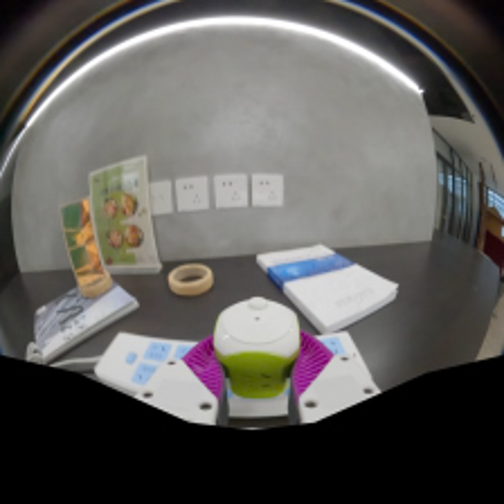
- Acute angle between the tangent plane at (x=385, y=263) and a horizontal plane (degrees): 0 deg
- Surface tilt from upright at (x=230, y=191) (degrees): 2 deg
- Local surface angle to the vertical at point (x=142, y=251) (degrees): 2 deg
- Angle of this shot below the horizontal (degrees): 22 deg
